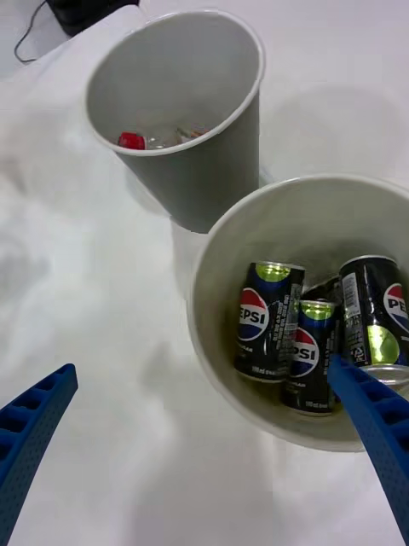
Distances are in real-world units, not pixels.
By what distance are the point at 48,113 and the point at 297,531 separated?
0.860 m

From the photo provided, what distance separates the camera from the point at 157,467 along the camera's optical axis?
43.7 cm

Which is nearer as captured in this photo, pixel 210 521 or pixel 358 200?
pixel 358 200

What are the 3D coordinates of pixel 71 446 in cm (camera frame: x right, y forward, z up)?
(-18.5, 47.3, -24.4)

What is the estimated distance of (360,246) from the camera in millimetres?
338

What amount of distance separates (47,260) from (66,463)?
12.97 inches

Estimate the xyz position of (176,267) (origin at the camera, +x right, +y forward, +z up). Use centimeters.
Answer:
(-3.8, 52.9, 1.3)

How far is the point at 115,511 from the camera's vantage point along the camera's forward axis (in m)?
0.431

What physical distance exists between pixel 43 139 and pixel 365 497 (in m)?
0.820

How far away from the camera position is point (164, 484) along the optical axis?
42.8 centimetres

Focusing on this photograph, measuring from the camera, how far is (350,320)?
11.22 inches

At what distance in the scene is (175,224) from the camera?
55.6 centimetres

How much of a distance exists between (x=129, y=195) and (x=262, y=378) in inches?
16.73

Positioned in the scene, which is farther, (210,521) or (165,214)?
(165,214)

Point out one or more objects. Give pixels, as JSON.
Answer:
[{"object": "clear plastic bottle", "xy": [166, 137]}]

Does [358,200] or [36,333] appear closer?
[358,200]

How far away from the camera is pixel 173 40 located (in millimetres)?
415

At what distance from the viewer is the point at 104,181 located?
625mm
